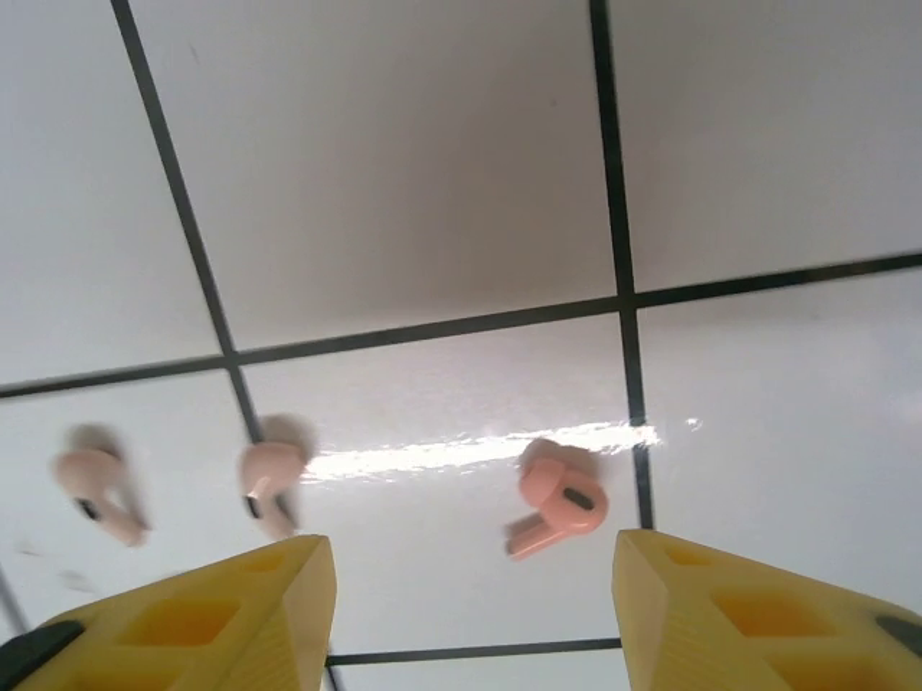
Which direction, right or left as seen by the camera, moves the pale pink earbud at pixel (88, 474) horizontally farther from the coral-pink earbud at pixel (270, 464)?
left
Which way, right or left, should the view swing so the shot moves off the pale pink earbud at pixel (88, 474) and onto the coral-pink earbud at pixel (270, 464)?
right
